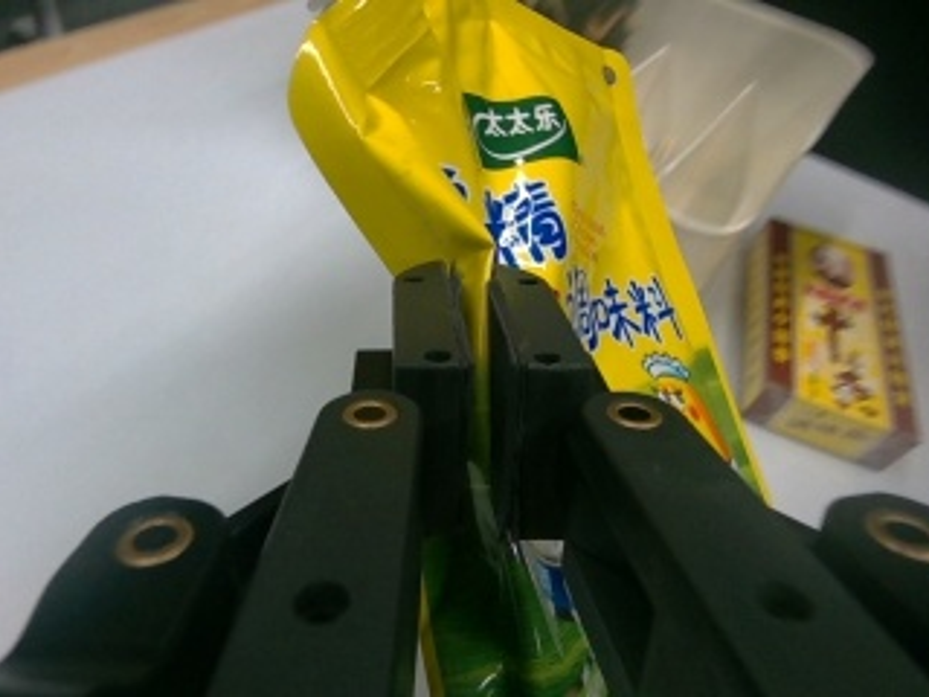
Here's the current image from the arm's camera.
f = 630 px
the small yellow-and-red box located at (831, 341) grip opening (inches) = 2.6
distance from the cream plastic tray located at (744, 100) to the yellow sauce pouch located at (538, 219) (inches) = 9.8
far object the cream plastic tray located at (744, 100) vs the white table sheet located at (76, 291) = cream plastic tray
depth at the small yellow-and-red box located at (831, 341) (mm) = 263
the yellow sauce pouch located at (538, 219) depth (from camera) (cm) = 13.4
